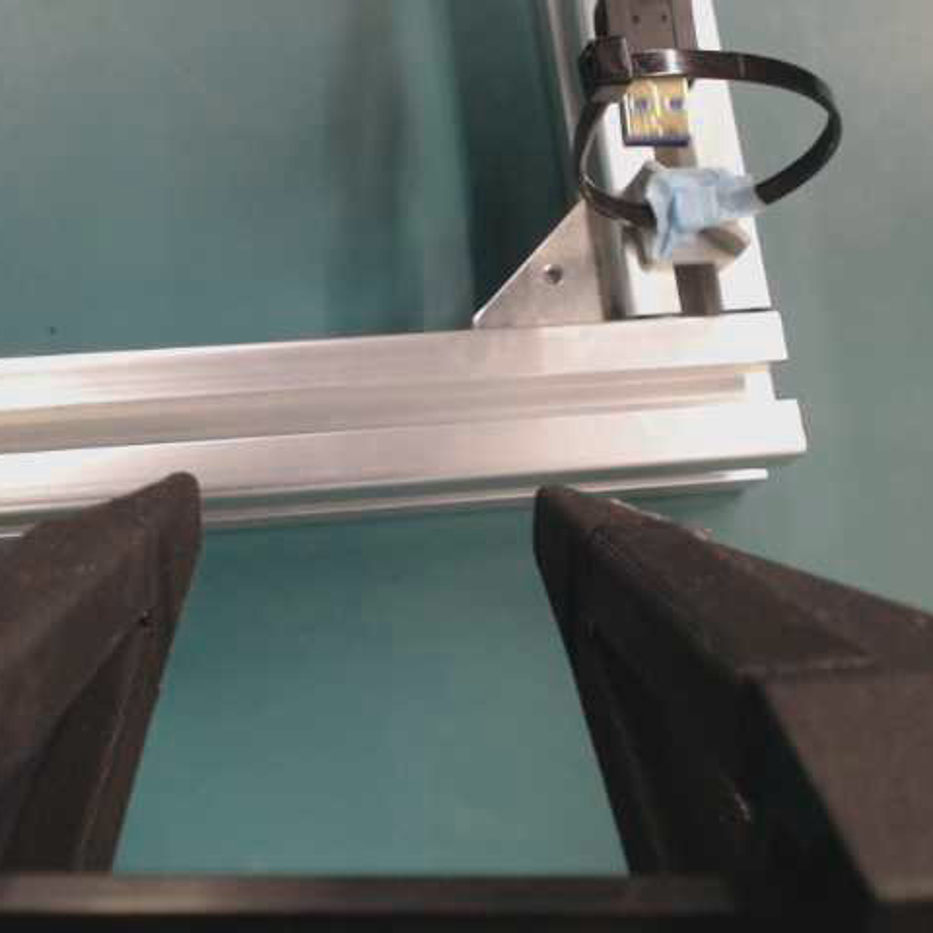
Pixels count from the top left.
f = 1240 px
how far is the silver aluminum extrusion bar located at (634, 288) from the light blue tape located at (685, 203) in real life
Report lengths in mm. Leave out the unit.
19
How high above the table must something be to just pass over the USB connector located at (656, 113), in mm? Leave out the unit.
84
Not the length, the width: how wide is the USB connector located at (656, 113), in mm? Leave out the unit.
11
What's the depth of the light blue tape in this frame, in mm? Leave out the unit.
242
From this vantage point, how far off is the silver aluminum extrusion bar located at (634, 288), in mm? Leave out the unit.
243
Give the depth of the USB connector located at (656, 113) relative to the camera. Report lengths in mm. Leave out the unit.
196
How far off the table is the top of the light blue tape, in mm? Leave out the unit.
38
